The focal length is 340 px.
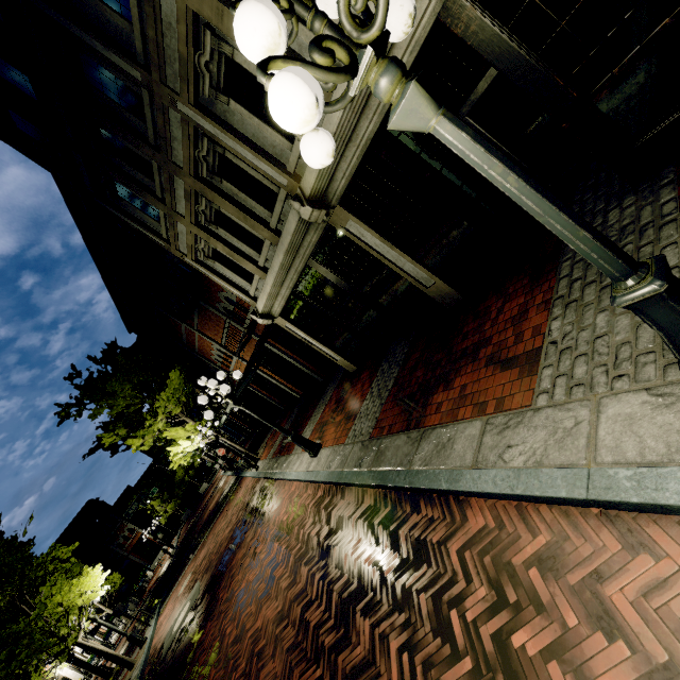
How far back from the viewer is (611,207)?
13.8ft

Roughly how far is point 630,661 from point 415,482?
2.58 m

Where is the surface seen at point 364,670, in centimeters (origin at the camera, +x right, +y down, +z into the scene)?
(26, 342, 351)

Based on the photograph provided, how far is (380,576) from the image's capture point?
4164mm

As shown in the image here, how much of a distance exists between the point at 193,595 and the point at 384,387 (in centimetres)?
1237

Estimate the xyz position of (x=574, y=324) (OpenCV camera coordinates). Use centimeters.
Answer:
(247, -16, 358)

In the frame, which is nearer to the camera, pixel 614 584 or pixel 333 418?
pixel 614 584

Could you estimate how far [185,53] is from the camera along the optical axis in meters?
5.20

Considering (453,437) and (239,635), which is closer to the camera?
(453,437)

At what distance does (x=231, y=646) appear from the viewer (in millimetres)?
6996

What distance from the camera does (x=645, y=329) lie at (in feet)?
9.27

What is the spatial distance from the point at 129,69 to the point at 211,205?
2.67 m

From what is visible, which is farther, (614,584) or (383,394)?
(383,394)

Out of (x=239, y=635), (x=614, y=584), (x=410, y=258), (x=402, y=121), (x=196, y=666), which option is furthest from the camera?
(x=196, y=666)

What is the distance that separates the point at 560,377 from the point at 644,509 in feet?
4.45

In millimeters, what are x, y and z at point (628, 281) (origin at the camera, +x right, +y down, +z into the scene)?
(1735, -355, 2045)

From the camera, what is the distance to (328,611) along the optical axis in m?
4.69

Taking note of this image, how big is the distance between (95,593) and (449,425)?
734 inches

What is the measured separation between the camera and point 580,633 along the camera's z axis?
84.7 inches

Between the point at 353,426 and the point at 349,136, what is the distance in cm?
579

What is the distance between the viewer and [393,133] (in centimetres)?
512

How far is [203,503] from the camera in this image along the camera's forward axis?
125ft

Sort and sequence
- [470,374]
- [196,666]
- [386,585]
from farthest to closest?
[196,666] → [470,374] → [386,585]
